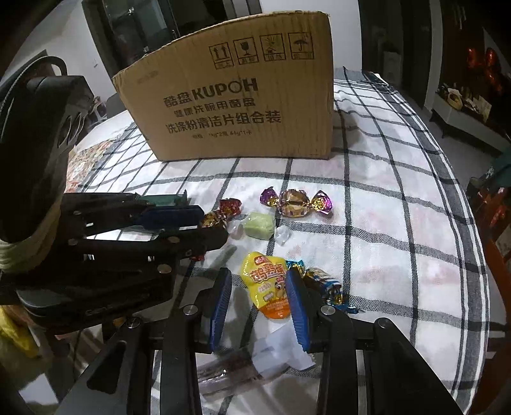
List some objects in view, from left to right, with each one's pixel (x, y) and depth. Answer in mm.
brown cardboard box: [257, 85]; 138 mm
green wrapped candy: [257, 225]; 154 mm
yellow snack packet: [263, 275]; 121 mm
clear plastic wrapper: [263, 360]; 94 mm
purple gold wrapped candy: [292, 203]; 151 mm

